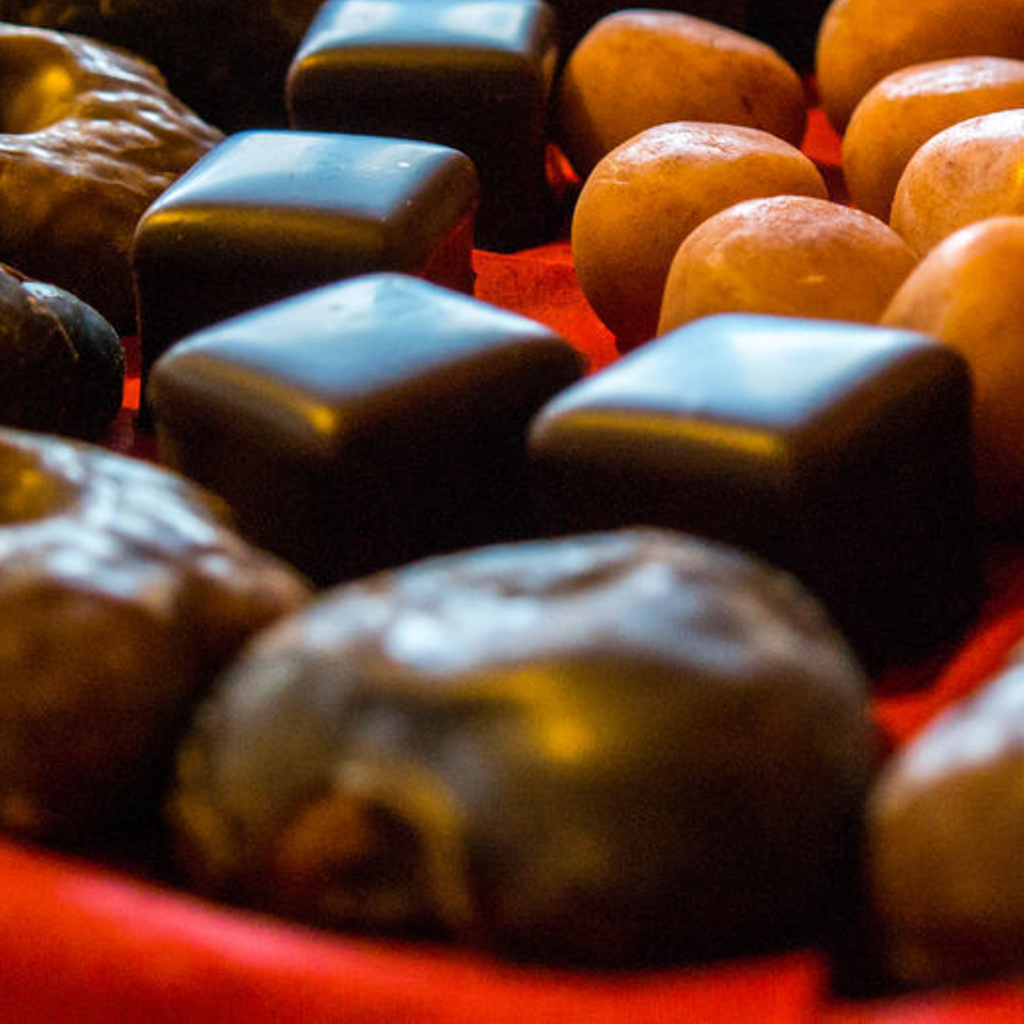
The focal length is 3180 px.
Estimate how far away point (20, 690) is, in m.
0.19
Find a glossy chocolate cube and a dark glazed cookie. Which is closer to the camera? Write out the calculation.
Glossy chocolate cube: pixel (785, 465), depth ~ 21.1 cm
Dark glazed cookie: pixel (542, 756), depth ~ 18.1 cm
Comparison: 18.1 < 21.1
Closer: dark glazed cookie
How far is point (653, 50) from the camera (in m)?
0.30
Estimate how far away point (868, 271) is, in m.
0.25
